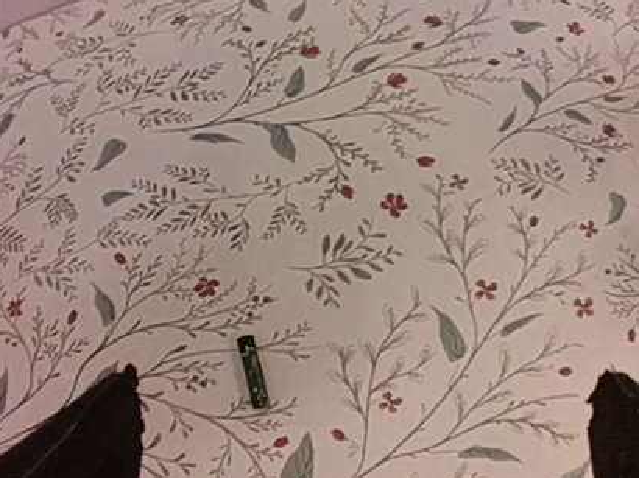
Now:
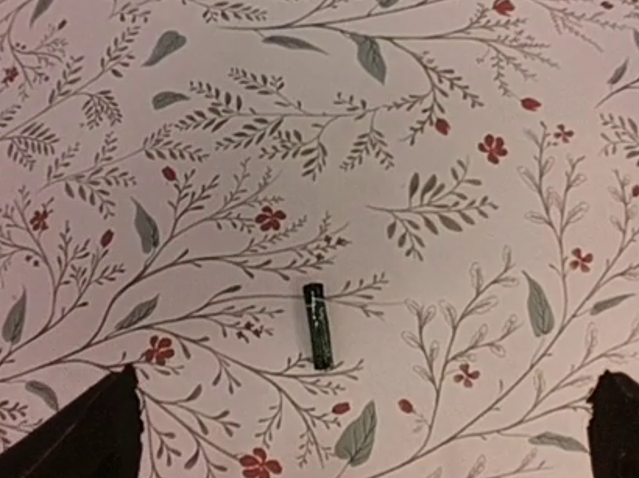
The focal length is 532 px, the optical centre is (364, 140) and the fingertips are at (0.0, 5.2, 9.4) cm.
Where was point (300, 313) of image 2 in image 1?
[237, 363]
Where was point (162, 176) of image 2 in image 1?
[115, 261]
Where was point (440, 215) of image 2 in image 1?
[351, 267]
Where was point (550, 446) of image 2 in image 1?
[480, 458]
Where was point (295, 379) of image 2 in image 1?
[239, 420]
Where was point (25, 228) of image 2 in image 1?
[3, 315]
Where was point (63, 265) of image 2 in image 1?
[37, 343]
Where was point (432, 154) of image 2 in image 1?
[340, 217]
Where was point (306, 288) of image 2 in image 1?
[239, 341]
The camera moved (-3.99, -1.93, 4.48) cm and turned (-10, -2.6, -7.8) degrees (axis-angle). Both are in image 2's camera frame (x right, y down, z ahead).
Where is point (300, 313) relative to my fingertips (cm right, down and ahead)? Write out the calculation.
Match in image 1: (237, 363)
Lens distortion: too large to triangulate
Depth by eye ≈ 25.1 cm
Right of the camera ≈ -3.2 cm
Down from the camera ≈ 8.5 cm
From the fingertips = (right, down, depth) - fingertips = (-3.2, 8.5, 25.1) - (0.0, 5.2, 9.4) = (-3.2, 3.3, 15.7) cm
Is that point where the fingertips would close? no
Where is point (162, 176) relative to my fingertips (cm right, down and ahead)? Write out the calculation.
Match in image 1: (115, 261)
Lens distortion: too large to triangulate
Depth by eye ≈ 28.0 cm
Right of the camera ≈ -11.2 cm
Down from the camera ≈ 2.0 cm
From the fingertips = (right, down, depth) - fingertips = (-11.2, 2.0, 28.0) - (0.0, 5.2, 9.4) = (-11.2, -3.2, 18.6) cm
Is that point where the fingertips would close? no
